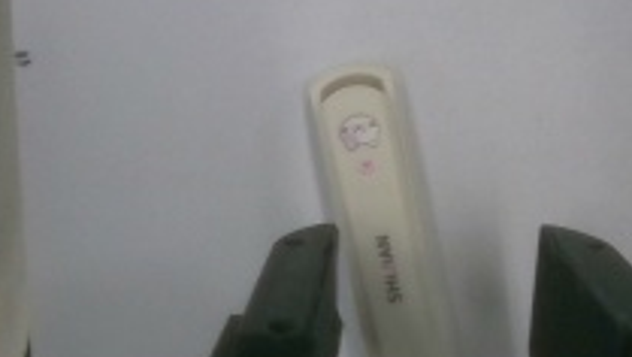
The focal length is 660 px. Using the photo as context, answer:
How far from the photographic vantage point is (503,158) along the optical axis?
0.123m

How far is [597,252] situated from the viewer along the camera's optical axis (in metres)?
0.084

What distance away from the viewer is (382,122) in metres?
0.122

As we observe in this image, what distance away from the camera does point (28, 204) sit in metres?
0.128

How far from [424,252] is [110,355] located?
61 mm

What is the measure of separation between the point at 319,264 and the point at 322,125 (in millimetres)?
43

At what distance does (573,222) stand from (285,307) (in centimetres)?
6.9

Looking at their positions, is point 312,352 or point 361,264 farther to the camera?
point 361,264

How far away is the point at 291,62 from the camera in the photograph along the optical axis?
12.8cm

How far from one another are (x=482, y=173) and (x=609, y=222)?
26 millimetres

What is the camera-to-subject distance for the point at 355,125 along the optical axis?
0.122 meters

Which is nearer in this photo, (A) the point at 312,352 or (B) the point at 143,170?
(A) the point at 312,352

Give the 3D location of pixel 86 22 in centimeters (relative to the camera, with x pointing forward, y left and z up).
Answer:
(13.2, 4.3, 2.9)

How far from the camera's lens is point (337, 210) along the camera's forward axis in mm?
119

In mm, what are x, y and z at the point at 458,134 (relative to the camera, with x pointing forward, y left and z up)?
(124, -27, 8)

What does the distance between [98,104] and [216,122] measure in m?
0.023

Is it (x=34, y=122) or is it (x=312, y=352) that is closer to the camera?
(x=312, y=352)

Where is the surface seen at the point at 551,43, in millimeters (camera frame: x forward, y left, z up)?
(125, -45, 26)

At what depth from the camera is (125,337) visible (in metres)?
0.124

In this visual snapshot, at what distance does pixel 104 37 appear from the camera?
0.432 feet
